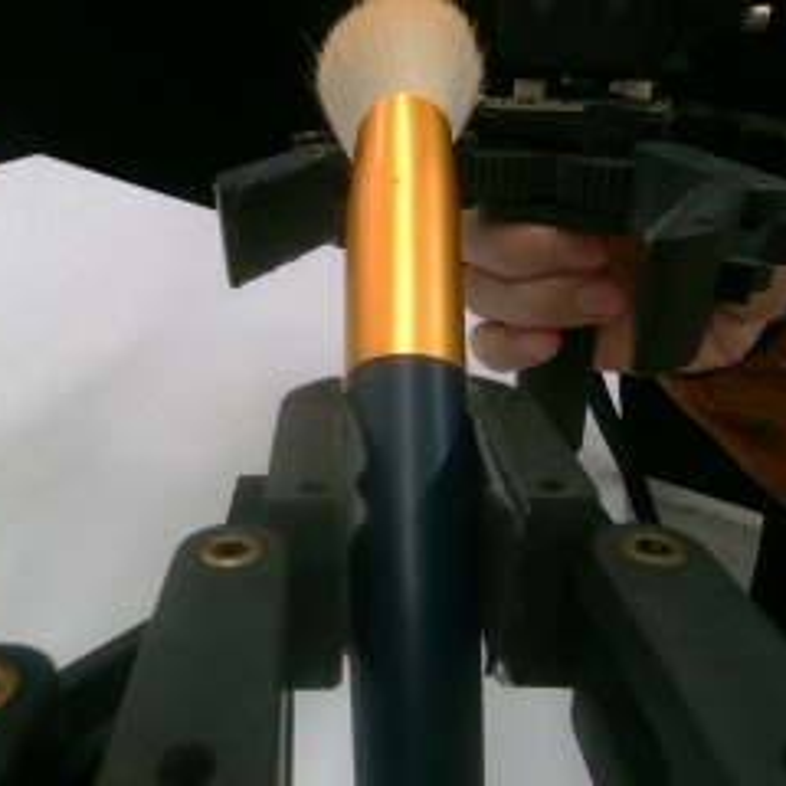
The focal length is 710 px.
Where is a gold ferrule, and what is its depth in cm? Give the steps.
Position in the image: (404, 306)
Edge pixels: (345, 233), (456, 230)
Apparent size = √((456 − 345)² + (233 − 230)²) = 111 px
Real size ≈ 1.4 cm
Depth = focal length × real size ÷ apparent size = 710 × 1.4 ÷ 111 = 9.0 cm
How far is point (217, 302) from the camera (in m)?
0.44
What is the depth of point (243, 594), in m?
0.06
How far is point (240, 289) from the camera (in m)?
0.46
